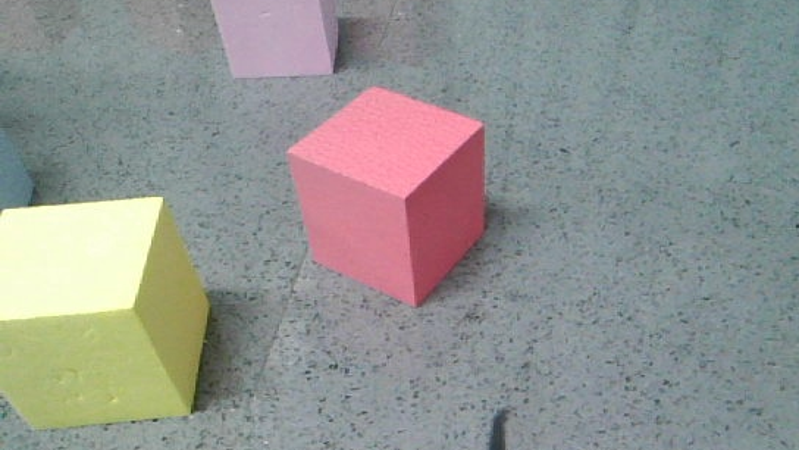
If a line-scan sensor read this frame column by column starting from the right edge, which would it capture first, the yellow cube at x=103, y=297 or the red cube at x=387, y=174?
the red cube
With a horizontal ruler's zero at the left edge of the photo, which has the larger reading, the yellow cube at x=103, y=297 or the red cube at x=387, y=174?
the red cube
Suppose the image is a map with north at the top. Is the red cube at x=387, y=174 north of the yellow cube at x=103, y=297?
yes
